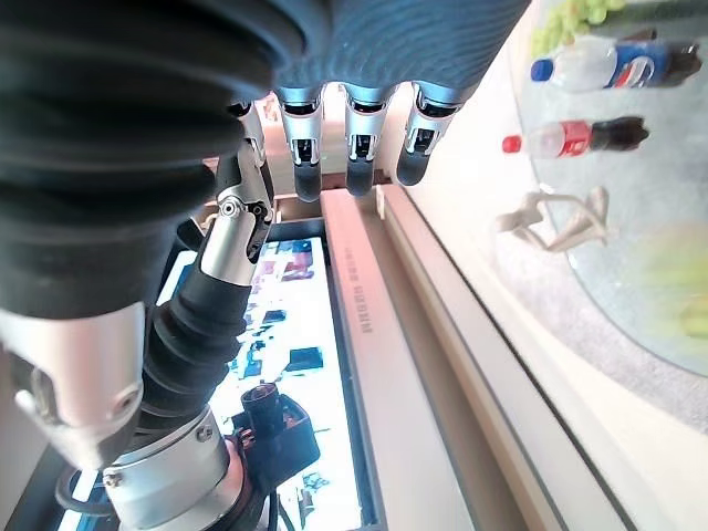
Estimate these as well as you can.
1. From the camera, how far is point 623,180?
Around 59.4 centimeters.
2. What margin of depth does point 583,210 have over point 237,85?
Around 59.2 centimeters.
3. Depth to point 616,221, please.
Around 62.0 centimeters.
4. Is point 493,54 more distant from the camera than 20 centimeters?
No.
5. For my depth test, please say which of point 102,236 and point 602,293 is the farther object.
Point 602,293.
